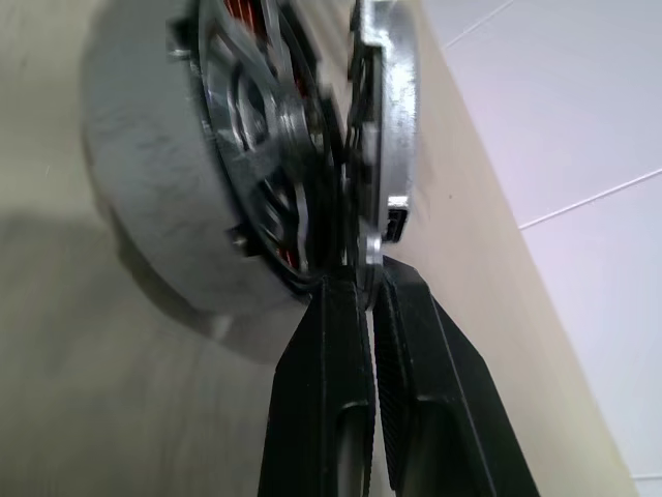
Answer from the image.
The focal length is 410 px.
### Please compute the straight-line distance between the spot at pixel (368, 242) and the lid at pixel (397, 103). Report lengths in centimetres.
Around 2.7 centimetres.

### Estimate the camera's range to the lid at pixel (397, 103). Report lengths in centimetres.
That's 7.7 centimetres.

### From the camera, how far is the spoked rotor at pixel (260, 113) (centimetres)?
It's roughly 10.0 centimetres from the lens.

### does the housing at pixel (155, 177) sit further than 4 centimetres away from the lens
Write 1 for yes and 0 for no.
1

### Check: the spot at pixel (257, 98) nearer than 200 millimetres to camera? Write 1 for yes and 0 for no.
1

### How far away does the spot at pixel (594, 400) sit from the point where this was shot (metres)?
It's 0.544 metres away.

